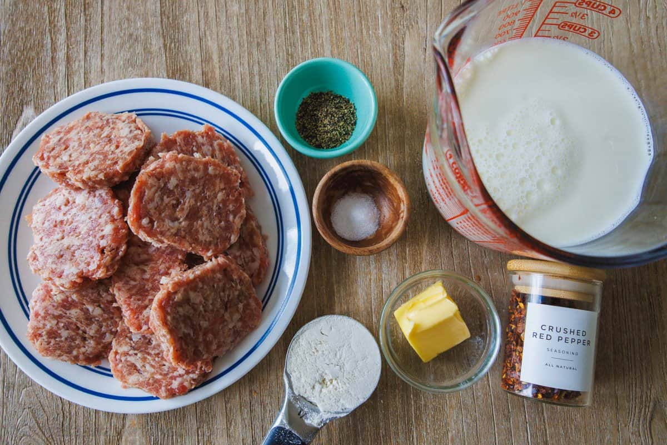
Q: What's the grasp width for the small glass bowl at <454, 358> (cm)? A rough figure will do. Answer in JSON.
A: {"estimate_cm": 7}
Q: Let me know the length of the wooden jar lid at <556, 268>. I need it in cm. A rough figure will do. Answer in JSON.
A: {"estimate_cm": 6}
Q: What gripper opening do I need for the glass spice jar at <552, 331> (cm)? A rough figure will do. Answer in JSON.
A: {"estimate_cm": 5}
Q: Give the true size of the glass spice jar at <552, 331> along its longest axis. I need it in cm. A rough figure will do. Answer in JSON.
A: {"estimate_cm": 8}
